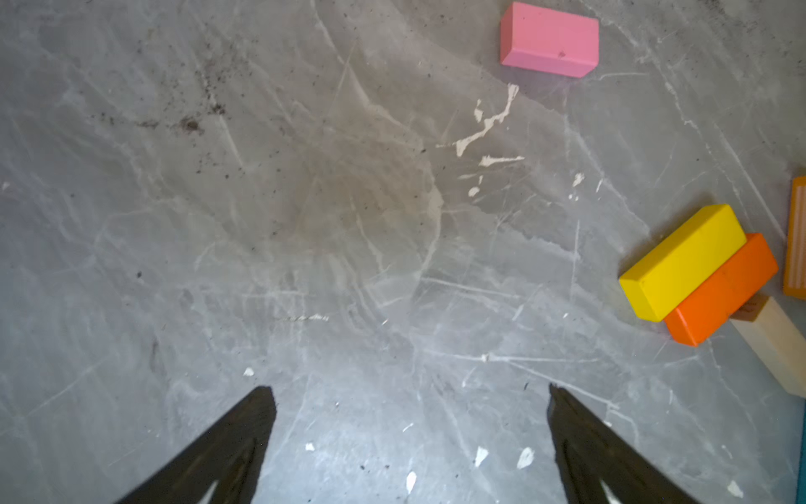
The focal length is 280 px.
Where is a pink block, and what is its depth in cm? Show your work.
Position in the image: (550, 40)
Edges: (500, 31), (598, 48)
Span in pixels = √((598 - 500)² + (48 - 31)²) = 99 px
True span ≈ 6.4 cm
Distance = focal length × true span / span in pixels = 280 × 6.4 / 99 = 18.1 cm
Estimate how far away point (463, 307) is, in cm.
17.0
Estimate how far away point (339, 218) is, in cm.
15.9
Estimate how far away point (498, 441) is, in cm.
17.0
